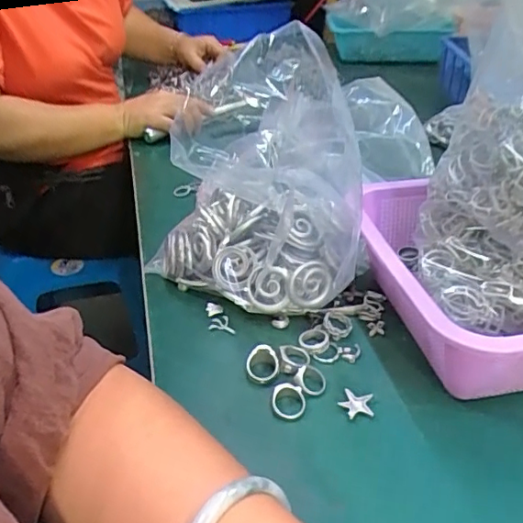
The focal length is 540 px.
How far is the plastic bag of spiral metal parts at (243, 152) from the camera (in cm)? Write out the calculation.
Edges: (290, 21), (289, 314)
Physical size: about 23.3 cm
Size in the image = sqrt((290 - 289)^2 + (314 - 21)^2) = 293 px
Depth = focal length * physical size / size in the image = 540 * 23.3 / 293 = 42.9 cm
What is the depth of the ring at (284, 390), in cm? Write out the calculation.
Edges: (288, 382), (288, 421)
Physical size: about 2.6 cm
Size in the image = 421 - 382 = 39 px
Depth = focal length * physical size / size in the image = 540 * 2.6 / 39 = 36.0 cm
